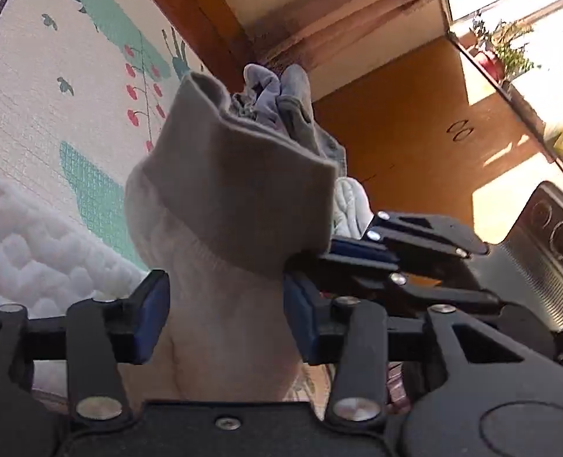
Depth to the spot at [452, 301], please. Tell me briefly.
Around 0.18 meters.

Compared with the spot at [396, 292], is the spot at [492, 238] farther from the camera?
Yes

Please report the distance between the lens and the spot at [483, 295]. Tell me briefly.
0.20 meters.

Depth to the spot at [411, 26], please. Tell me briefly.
That's 1.86 meters.

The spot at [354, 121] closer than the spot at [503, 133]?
No

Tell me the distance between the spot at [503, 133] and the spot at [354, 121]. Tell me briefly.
I'd say 0.68 meters.

